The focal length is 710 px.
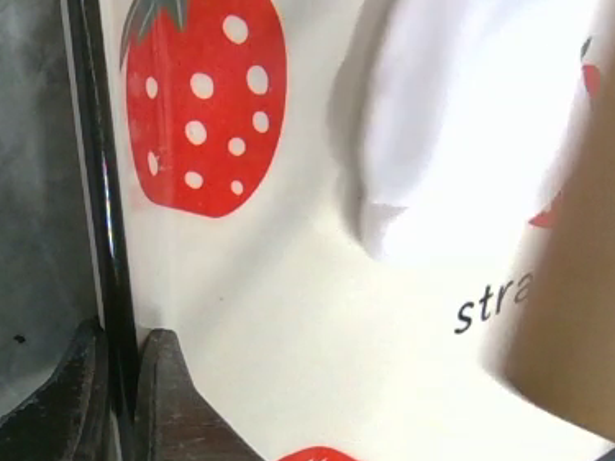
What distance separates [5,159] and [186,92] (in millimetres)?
37

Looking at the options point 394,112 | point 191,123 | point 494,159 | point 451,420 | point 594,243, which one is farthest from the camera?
point 451,420

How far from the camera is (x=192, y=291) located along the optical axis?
0.154 m

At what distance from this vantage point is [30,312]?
0.439 feet

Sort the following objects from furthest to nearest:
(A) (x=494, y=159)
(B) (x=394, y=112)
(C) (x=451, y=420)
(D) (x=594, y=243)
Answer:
(C) (x=451, y=420)
(A) (x=494, y=159)
(B) (x=394, y=112)
(D) (x=594, y=243)

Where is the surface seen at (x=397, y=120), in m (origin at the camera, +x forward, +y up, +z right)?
(0.164, 0.024, 0.019)

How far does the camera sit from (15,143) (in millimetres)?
120

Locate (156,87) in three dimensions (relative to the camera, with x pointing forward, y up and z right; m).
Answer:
(0.132, 0.027, -0.028)

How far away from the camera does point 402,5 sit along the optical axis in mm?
157

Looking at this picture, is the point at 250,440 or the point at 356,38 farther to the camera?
the point at 250,440

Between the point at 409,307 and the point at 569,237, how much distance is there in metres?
0.095

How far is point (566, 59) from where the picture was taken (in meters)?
0.186

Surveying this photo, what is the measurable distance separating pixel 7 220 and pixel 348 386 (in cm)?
11.2

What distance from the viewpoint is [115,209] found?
13.3 centimetres

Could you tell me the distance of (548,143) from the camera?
19.7 centimetres

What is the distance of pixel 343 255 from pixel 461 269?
0.047m

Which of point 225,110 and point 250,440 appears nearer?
point 225,110

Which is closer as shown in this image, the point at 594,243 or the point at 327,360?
the point at 594,243

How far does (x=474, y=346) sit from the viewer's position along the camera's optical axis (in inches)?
9.22

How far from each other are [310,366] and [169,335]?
6.6 cm

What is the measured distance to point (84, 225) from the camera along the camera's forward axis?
136 millimetres

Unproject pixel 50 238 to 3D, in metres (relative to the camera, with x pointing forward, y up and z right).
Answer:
(0.131, -0.001, -0.050)

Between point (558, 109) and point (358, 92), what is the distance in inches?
2.32
